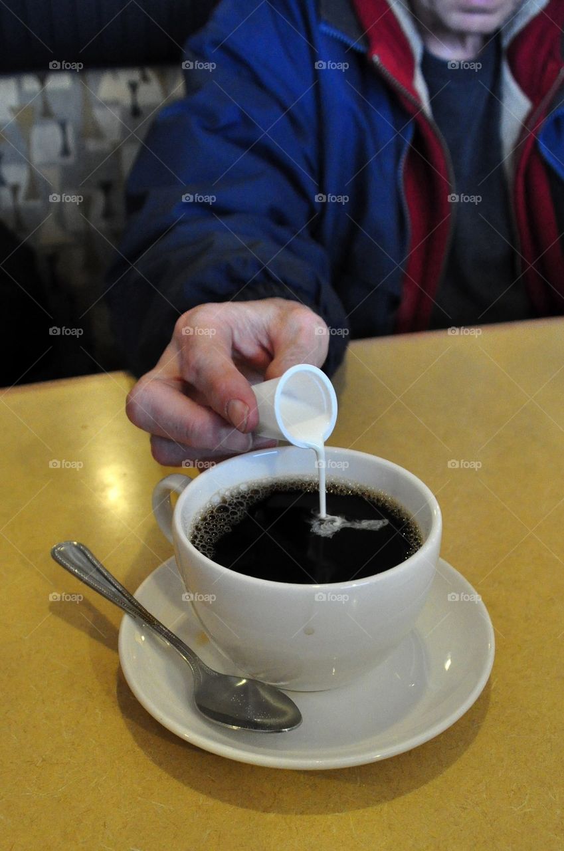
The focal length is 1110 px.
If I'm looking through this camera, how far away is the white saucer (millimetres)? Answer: 444mm
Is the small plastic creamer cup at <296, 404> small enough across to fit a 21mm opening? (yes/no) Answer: no
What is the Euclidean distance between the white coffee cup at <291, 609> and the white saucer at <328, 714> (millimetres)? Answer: 51mm
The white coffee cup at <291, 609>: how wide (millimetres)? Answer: 107mm
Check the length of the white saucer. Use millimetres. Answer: 144mm
